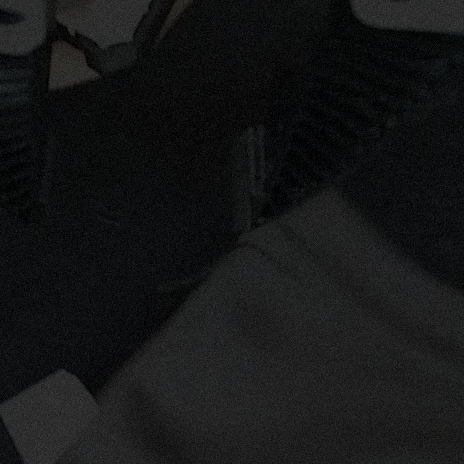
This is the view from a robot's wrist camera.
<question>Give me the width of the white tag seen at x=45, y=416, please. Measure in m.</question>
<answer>0.025 metres</answer>
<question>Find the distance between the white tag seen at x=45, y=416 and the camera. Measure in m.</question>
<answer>0.177 metres</answer>
